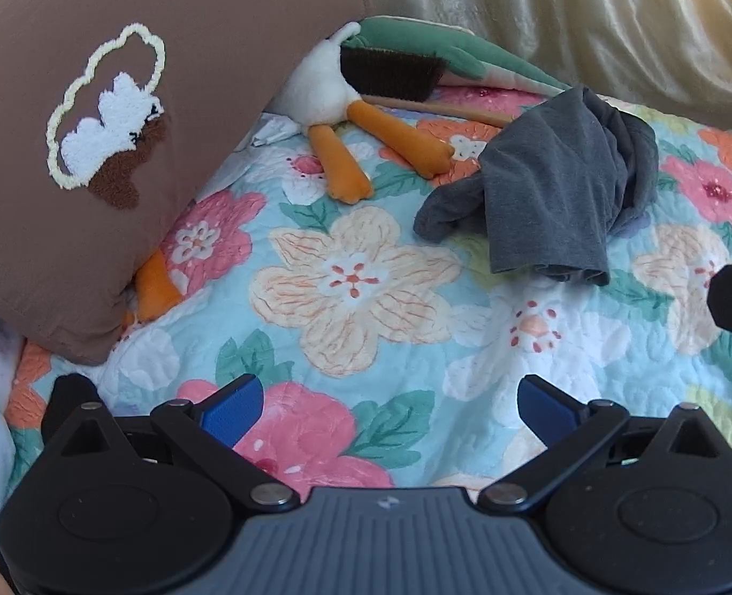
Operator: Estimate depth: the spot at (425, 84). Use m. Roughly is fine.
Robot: 0.48 meters
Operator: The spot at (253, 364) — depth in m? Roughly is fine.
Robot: 0.28 meters
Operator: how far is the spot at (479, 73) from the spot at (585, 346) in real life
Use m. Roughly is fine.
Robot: 0.40 meters
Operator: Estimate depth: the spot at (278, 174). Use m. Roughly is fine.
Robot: 0.40 meters
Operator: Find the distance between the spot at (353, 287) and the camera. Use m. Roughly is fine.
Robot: 0.33 meters
